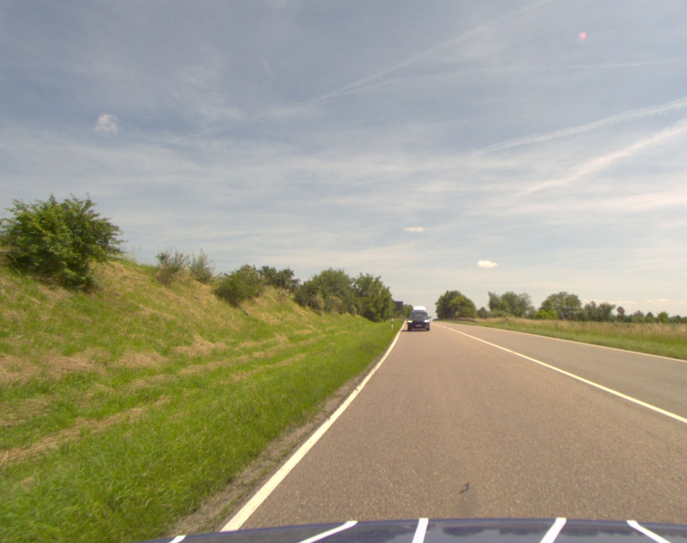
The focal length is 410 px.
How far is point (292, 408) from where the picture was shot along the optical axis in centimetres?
645

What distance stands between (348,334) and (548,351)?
57.4ft

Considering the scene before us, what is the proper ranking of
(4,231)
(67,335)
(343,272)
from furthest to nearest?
(343,272) > (4,231) > (67,335)

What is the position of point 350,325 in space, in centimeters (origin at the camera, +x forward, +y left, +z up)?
(3916, -106, -521)

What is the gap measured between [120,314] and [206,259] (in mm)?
8361

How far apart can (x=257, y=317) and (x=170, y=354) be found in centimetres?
911

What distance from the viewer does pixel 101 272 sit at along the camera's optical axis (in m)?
12.7

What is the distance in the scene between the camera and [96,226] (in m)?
11.7

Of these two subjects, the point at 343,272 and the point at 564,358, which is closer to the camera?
the point at 564,358

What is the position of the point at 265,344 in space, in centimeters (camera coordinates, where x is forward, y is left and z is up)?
(1573, 267, -277)

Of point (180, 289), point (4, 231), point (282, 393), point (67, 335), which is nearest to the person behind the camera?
point (282, 393)

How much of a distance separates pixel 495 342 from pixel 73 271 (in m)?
16.1

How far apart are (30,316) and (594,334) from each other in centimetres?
2243

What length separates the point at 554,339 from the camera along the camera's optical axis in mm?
18900

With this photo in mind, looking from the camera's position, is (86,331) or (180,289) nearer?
(86,331)

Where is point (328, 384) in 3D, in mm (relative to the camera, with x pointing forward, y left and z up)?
(8709, 235, -2438)

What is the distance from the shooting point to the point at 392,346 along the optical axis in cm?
1904

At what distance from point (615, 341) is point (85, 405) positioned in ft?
57.5

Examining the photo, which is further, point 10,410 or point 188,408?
point 188,408

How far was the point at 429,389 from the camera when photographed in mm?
8320

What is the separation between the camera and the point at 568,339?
18365mm

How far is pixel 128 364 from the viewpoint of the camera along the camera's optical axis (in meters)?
9.40

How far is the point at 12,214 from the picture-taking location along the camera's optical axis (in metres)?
11.8
